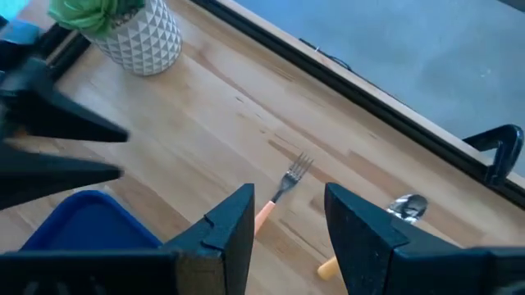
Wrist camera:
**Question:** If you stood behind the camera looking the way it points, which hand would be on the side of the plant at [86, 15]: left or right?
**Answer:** left

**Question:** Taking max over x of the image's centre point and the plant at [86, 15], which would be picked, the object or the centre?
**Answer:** the centre

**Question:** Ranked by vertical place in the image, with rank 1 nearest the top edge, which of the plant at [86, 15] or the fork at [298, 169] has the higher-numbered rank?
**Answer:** the fork

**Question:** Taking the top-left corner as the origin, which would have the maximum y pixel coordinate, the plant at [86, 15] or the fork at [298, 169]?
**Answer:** the fork

